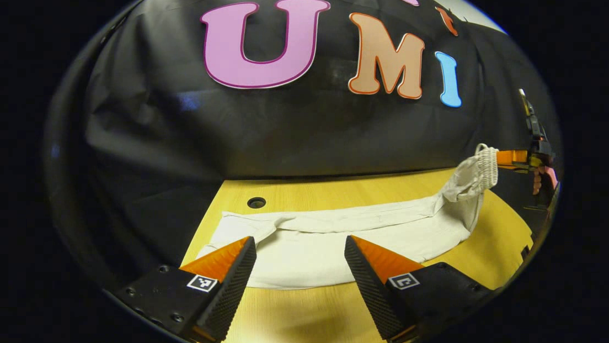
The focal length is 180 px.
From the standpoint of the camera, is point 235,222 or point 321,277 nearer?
point 321,277

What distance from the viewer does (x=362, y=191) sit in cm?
53.4

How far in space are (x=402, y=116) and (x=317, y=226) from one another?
45.6 centimetres

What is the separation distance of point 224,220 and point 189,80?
412 millimetres

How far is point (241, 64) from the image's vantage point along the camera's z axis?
0.322 meters

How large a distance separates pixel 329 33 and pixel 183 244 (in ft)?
2.854

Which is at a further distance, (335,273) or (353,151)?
(353,151)

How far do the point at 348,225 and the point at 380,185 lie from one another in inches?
9.82

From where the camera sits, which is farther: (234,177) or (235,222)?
(234,177)

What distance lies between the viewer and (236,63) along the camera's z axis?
0.316 metres

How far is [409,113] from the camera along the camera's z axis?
478 mm

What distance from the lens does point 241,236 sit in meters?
0.355

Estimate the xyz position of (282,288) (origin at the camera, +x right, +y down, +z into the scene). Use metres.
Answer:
(-0.036, 0.237, 0.248)

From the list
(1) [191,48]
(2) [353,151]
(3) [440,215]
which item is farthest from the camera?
(2) [353,151]

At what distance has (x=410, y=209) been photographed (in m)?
0.417

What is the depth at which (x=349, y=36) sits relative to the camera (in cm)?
31.3

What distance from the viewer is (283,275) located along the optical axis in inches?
10.77

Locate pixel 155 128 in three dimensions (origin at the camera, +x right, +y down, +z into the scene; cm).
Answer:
(-41.9, -13.2, 35.4)

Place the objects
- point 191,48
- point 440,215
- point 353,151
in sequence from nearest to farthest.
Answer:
point 191,48 < point 440,215 < point 353,151

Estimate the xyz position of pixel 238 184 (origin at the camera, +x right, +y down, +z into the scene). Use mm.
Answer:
(-218, 51, 556)

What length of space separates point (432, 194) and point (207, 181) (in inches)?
30.48

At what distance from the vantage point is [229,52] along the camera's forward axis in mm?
295

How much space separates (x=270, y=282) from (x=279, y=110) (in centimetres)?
43.3
